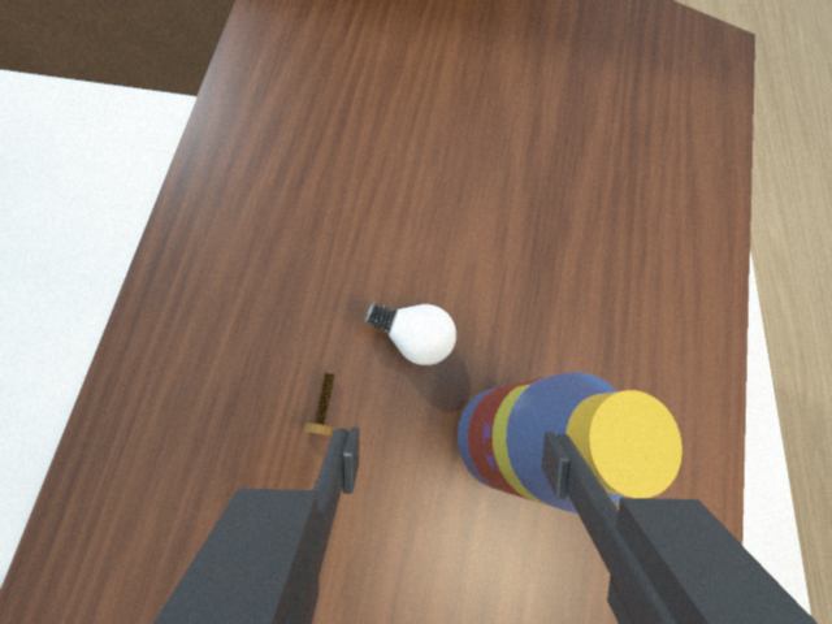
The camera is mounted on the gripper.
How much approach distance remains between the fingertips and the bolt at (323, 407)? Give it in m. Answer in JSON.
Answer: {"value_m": 0.076}
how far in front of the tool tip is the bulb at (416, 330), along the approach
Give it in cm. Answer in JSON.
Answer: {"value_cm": 8.1}
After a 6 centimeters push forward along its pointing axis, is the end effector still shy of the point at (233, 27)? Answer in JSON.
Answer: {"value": true}
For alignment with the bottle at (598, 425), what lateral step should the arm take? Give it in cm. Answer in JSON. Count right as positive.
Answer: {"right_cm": 4.3}
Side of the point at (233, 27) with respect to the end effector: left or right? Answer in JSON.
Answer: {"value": "left"}
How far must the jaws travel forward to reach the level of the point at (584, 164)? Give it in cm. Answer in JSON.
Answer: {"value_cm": 17.0}
